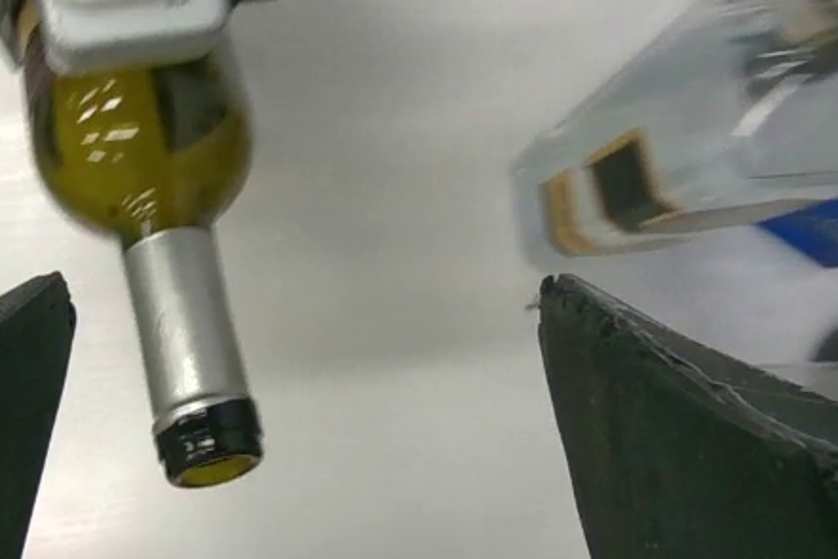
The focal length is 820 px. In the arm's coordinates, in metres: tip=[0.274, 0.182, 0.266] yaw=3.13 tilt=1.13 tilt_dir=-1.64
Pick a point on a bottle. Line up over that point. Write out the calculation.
Bottle: pixel (139, 130)
Where the gripper would land: (245, 358)
Gap right in the picture ≈ -0.039 m
Gap up in the picture ≈ 0.057 m
Picture right, in the arm's axes = (cos(yaw), sin(yaw)) = (cos(3.13), sin(3.13)) = (-1.000, 0.012)
Picture up, in the arm's axes = (-sin(yaw), cos(yaw)) = (-0.012, -1.000)
Move = gap right × picture right + gap up × picture up = -0.039 × (-1.000, 0.012) + 0.057 × (-0.012, -1.000) = (0.038, -0.057) m
New position = tip + move = (0.274, 0.182) + (0.038, -0.057) = (0.312, 0.125) m
Length of the move = √(0.038² + (-0.057)²) = 0.069 m
Lined up before the move (within 0.02 m)? 0.069 ≥ 0.02, so no
